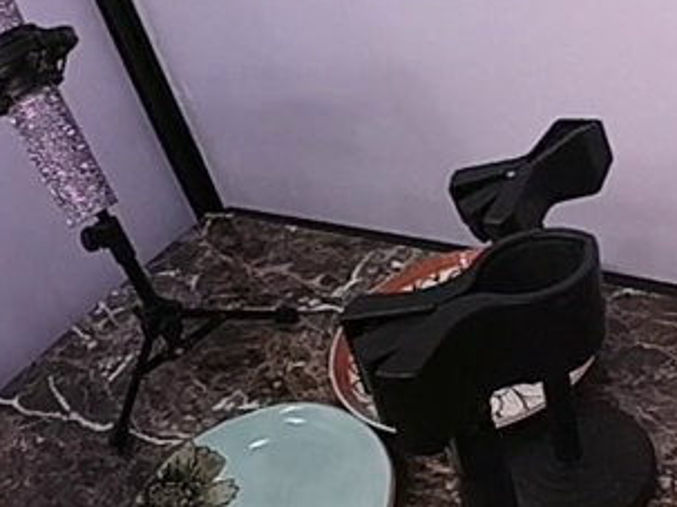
Question: Compute the depth of pixel (488,316) in camera coordinates. Say it as you would aloud.
Answer: Twenty-five centimetres.

Question: Give me the range from the camera to pixel (398,316). Say it as you would aloud.
Answer: Twenty-seven centimetres.

Question: What's the camera's distance to pixel (115,126)? Say it as you would aloud.
Answer: Eighty-nine centimetres.

Question: Which of these two is further from the camera: pixel (325,255), pixel (349,313)?
Answer: Pixel (325,255).

